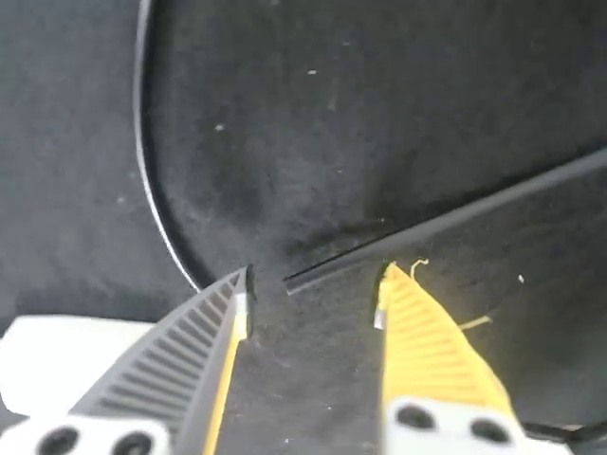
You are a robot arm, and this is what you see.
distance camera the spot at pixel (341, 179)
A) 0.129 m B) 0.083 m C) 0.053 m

A)

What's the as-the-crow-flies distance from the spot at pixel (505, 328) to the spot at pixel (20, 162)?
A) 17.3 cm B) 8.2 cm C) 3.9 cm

A)

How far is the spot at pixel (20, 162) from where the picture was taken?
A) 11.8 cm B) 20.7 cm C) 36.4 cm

A)

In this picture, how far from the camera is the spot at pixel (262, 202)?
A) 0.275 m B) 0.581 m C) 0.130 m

C)

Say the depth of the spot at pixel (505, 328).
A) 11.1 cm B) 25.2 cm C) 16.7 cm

C)

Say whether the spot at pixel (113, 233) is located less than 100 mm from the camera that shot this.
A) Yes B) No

B)

